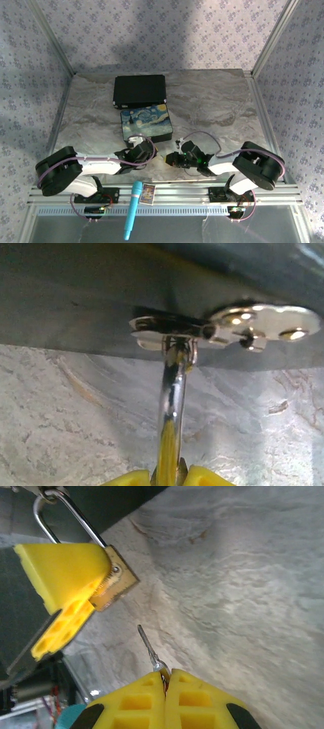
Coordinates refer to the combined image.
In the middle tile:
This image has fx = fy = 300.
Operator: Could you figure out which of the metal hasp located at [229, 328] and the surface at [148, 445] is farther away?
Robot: The surface at [148, 445].
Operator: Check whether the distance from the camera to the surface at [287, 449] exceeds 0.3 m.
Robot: No.
